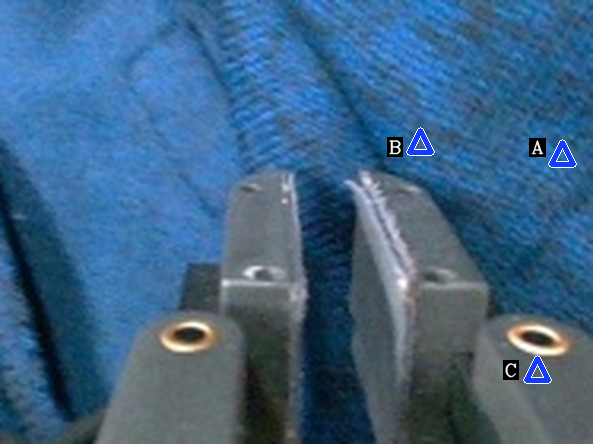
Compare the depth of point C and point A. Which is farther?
point A
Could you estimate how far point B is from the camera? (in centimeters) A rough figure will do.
~11 cm
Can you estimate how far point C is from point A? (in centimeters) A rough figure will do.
~4 cm
